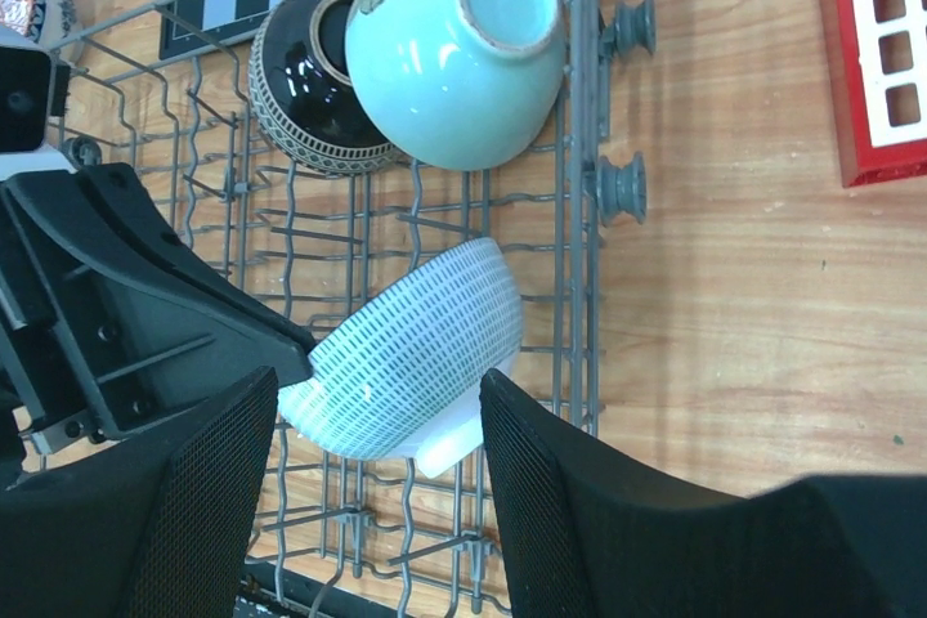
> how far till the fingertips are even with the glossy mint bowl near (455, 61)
16.0 centimeters
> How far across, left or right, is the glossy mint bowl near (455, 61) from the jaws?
3.0 centimeters right
